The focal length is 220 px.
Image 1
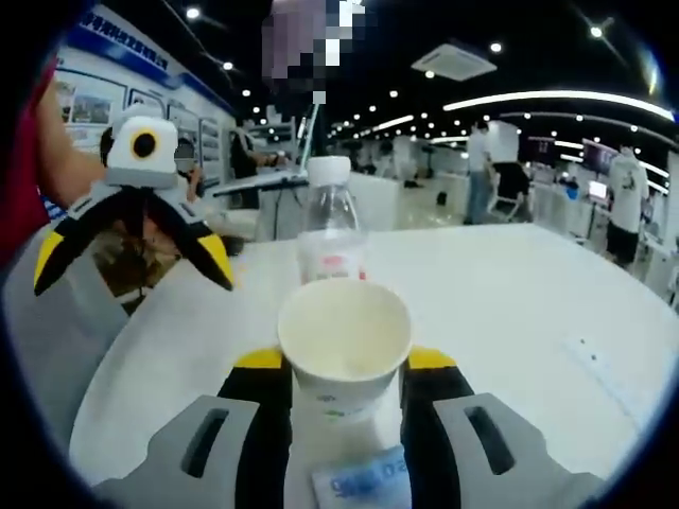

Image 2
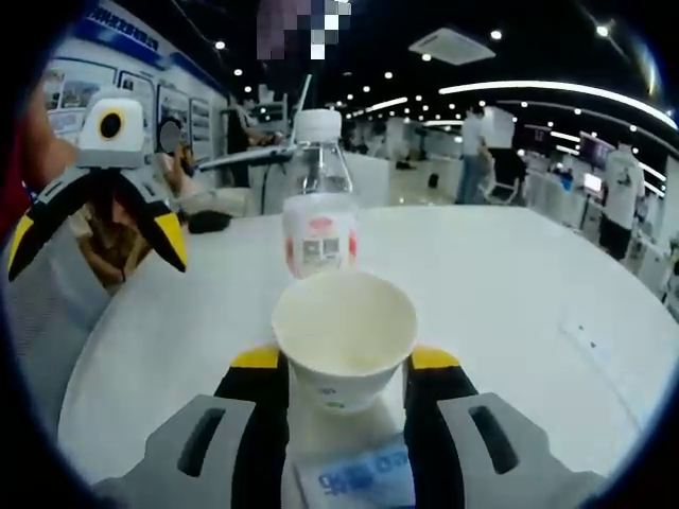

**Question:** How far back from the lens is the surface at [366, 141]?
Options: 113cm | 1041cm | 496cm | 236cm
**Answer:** 496cm

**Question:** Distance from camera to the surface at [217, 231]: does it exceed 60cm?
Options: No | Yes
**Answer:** No

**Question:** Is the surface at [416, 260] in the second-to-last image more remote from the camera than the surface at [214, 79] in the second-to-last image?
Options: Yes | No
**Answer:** No

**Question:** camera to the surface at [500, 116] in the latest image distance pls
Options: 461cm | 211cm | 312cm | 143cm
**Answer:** 312cm

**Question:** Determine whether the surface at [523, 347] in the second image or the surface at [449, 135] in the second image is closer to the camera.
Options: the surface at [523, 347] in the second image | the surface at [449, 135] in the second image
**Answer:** the surface at [523, 347] in the second image

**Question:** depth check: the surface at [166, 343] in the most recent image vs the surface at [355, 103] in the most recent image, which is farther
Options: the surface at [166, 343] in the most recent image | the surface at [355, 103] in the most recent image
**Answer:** the surface at [355, 103] in the most recent image

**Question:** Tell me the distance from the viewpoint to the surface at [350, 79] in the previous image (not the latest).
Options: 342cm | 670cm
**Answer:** 342cm

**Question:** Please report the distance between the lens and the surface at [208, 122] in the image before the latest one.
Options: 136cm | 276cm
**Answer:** 276cm

